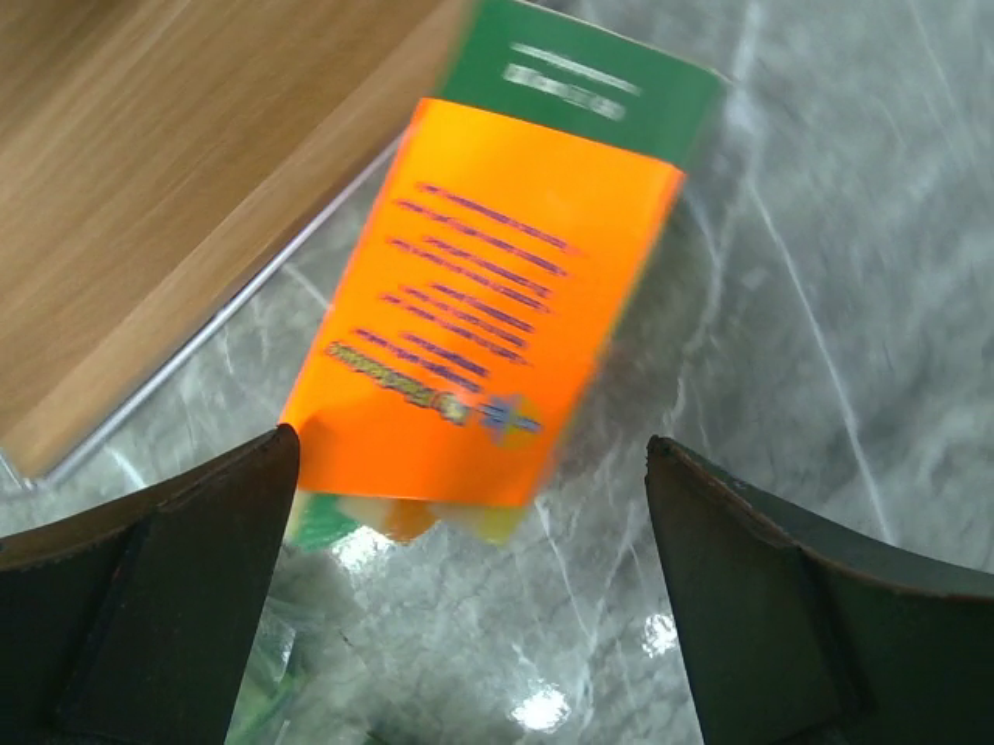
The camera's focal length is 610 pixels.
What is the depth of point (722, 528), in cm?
10.1
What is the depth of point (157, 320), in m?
0.23
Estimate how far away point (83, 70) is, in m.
0.24
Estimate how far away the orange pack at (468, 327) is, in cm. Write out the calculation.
Physical size ~ 12.3 cm
Opposite edges: (394, 498), (599, 30)
Size in the image = sqrt((599 - 394)**2 + (498 - 30)**2) = 511 px
Distance from the camera = focal length * physical size / size in the image = 610 * 12.3 / 511 = 14.7 cm
